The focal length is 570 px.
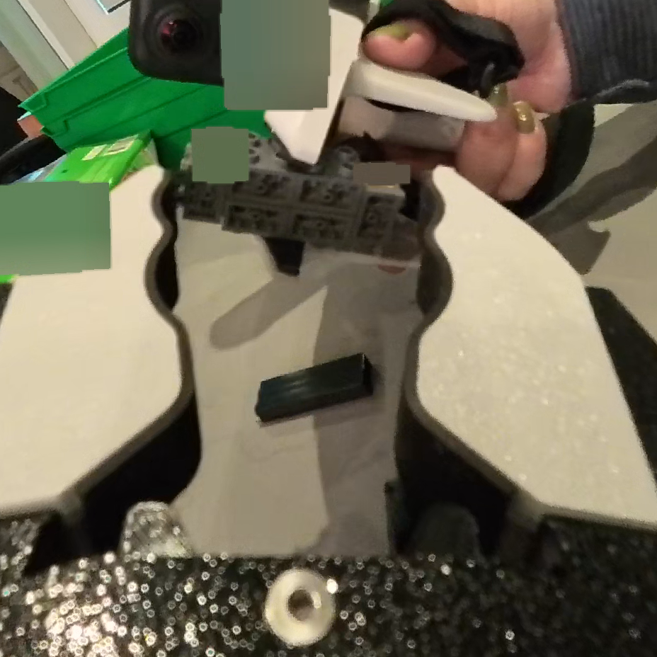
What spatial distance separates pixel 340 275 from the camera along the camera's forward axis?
0.293 meters

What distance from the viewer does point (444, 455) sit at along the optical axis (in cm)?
7.5

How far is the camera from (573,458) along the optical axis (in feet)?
0.238

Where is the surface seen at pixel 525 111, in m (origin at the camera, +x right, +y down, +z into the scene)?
(0.069, -0.078, 0.195)

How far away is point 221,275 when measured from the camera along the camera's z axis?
350 mm

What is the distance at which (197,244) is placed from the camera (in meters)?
0.396

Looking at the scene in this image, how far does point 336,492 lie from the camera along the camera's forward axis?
0.209 metres

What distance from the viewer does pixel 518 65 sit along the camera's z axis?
0.161 m

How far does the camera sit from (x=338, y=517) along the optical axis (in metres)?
0.203

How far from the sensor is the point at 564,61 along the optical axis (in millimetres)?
218

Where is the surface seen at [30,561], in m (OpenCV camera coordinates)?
(-0.030, 0.022, 0.061)
